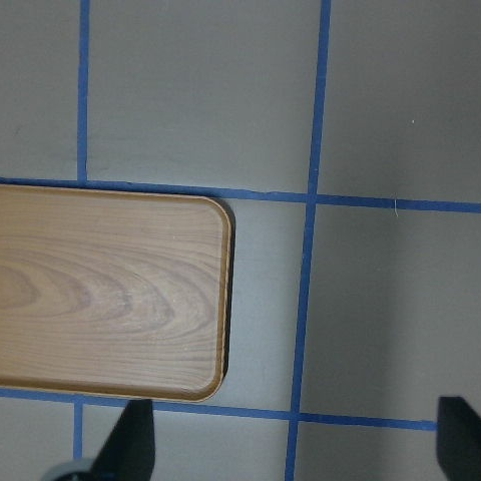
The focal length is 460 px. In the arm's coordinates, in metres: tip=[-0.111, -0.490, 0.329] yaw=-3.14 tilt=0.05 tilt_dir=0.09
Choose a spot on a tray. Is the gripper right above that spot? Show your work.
Tray: at (80, 291)
Where the gripper would land: (283, 261)
Gap right in the picture ≈ -0.221 m
Gap up in the picture ≈ -0.033 m
Picture right, in the arm's axes = (cos(yaw), sin(yaw)) = (cos(-3.14), sin(-3.14)) = (-1.000, -0.002)
Picture up, in the arm's axes = (-sin(yaw), cos(yaw)) = (0.002, -1.000)
Move = gap right * picture right + gap up * picture up = -0.221 * (-1.000, -0.002) + (-0.033) * (0.002, -1.000) = (0.221, 0.033) m
Goal = tip + move = (-0.111, -0.490) + (0.221, 0.033) = (0.110, -0.457) m
Distance to move = sqrt(0.221^2 + 0.033^2) = 0.223 m
Lined up (within 0.02 m)? 0.223 >= 0.02, so no
